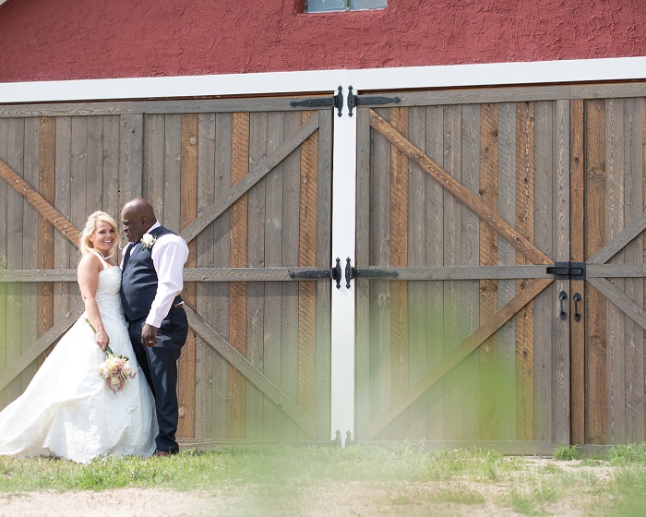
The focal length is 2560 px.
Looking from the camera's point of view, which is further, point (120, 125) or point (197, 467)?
point (120, 125)

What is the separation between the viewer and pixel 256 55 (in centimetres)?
1760

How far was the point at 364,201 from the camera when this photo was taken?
17.0 meters

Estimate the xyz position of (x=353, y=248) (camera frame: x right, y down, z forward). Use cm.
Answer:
(21, -6, 1700)

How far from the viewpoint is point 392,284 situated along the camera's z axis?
55.6ft

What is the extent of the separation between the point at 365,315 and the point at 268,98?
1.72 metres

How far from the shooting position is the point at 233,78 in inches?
692

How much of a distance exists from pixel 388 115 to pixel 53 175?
8.65 ft

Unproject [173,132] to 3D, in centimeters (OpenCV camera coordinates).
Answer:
(-105, -88, 1784)

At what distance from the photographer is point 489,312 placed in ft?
54.0

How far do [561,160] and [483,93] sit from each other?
0.73 m

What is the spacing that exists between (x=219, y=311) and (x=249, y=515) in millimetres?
15679

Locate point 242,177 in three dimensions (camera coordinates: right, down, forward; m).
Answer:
(-0.55, -0.55, 17.52)

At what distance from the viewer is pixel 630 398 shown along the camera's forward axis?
1612 centimetres

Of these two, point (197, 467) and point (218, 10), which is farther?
point (218, 10)

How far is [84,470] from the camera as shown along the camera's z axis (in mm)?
14653

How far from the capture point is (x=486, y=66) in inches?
656

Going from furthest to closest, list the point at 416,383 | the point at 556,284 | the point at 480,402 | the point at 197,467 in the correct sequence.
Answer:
the point at 556,284
the point at 197,467
the point at 416,383
the point at 480,402

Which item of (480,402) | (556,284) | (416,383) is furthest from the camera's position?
(556,284)

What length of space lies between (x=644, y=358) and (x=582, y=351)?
16.9 inches

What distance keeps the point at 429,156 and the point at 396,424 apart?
177 centimetres

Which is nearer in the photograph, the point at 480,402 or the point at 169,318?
the point at 480,402

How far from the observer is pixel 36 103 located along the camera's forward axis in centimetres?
1838
